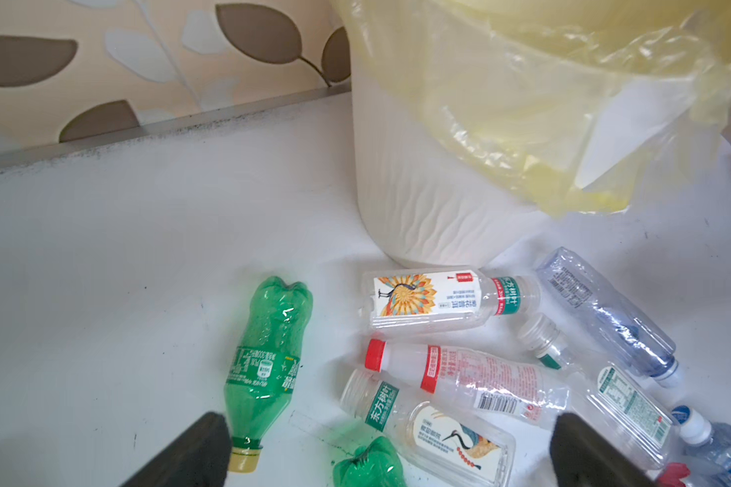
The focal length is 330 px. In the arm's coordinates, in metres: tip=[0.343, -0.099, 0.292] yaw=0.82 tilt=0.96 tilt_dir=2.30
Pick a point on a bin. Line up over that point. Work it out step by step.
Bin: at (411, 178)
Going straight down, the gripper lands at: (353, 435)
Error right in the image: about 0.031 m
Error up in the image: about 0.164 m
Image right, in the arm's axes = (cos(yaw), sin(yaw)) = (cos(0.82), sin(0.82)) = (0.682, 0.731)
Image up, in the arm's axes = (-sin(yaw), cos(yaw)) = (-0.731, 0.682)
Move = error right * image right + error up * image up = 0.031 * (0.682, 0.731) + 0.164 * (-0.731, 0.682) = (-0.099, 0.135) m
New position = tip + move = (0.343, -0.099) + (-0.099, 0.135) = (0.244, 0.036) m
Distance to move = sqrt((-0.099)^2 + 0.135^2) = 0.167 m
Lined up already (within 0.02 m)? 0.167 >= 0.02, so no
